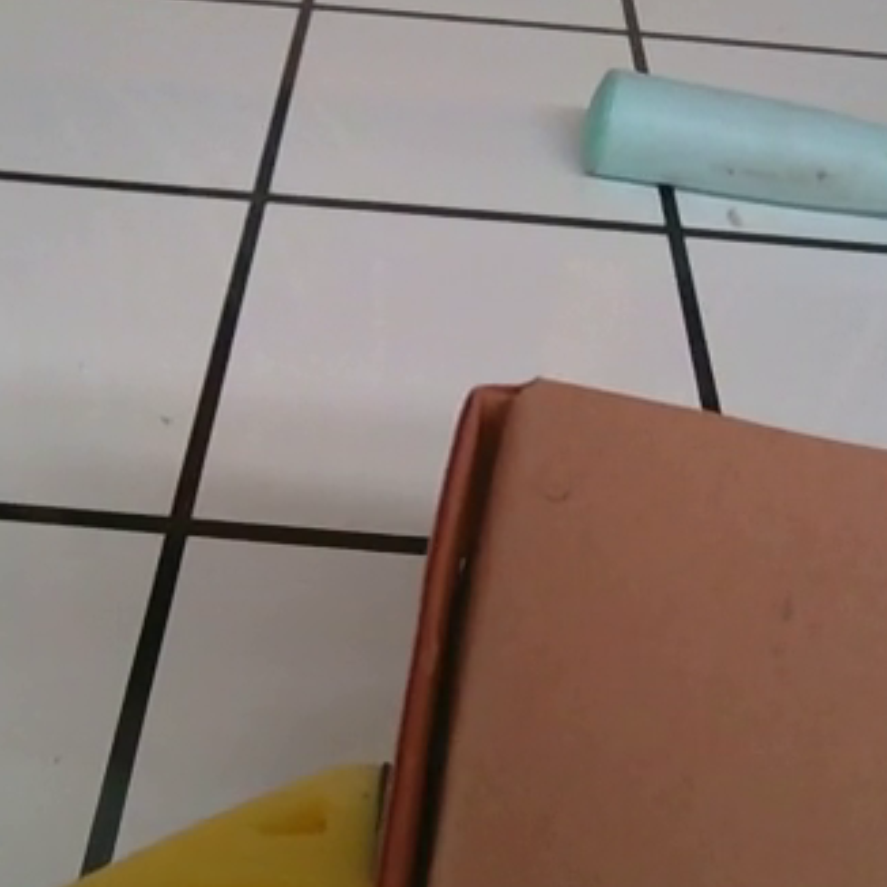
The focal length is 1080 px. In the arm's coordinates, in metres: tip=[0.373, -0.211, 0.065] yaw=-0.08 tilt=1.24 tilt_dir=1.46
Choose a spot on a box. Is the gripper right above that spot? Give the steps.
Box: at (820, 760)
Spot straight below the gripper: (416, 825)
Offset right in the picture ≈ 0.025 m
Offset up in the picture ≈ -0.007 m, ignoring height (the point only appears above the landing spot because of the viewpoint)
Picture right, in the arm's axes = (cos(yaw), sin(yaw)) = (cos(-0.08), sin(-0.08)) = (0.997, -0.080)
Picture up, in the arm's axes = (-sin(yaw), cos(yaw)) = (0.080, 0.997)
Move = offset right × picture right + offset up × picture up = 0.025 × (0.997, -0.080) + (-0.007) × (0.080, 0.997) = (0.024, -0.009) m
Target = tip + move = (0.373, -0.211) + (0.024, -0.009) = (0.397, -0.220) m
Length of the move = √(0.024² + (-0.009)²) = 0.026 m
Lined up (within 0.02 m)? 0.026 ≥ 0.02, so no
